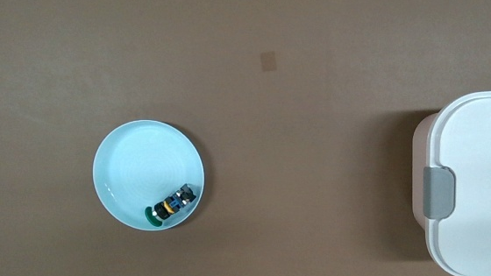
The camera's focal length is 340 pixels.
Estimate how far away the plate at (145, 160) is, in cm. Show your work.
Physical size ≈ 18.4 cm
Edge pixels: (148, 120), (148, 230)
Size in the image = 230 - 120 = 110 px
Distance from the camera = focal length * physical size / size in the image = 340 * 18.4 / 110 = 56.9 cm
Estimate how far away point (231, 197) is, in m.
0.58
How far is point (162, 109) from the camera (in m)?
0.56
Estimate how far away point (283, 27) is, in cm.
53.7
